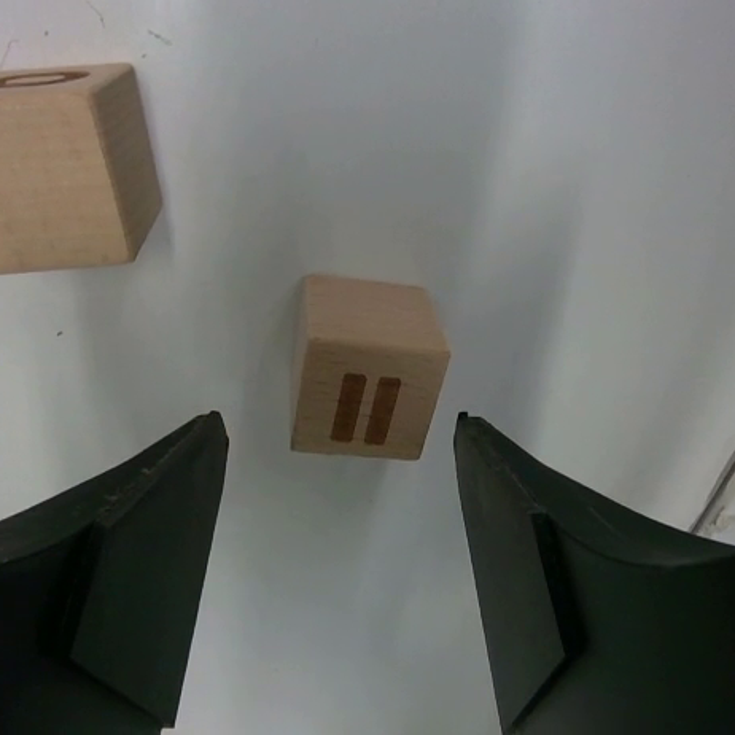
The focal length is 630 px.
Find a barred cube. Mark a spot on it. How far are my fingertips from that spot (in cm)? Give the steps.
Where the fingertips would meet: at (337, 431), depth ≈ 14.9 cm
Barred cube: at (369, 368), depth ≈ 12.7 cm
Forward = object depth - fingertip depth = 12.7 - 14.9 = -2.2 cm
Right of the fingertips ≈ 0.8 cm
Down from the fingertips ≈ -1.6 cm
Distance = √(forward² + right² + down²) = √((-2.2)² + 0.8² + (-1.6)²) = 2.8 cm
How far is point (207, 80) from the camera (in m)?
0.122
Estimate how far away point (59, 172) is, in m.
0.101
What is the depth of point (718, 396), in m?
0.177
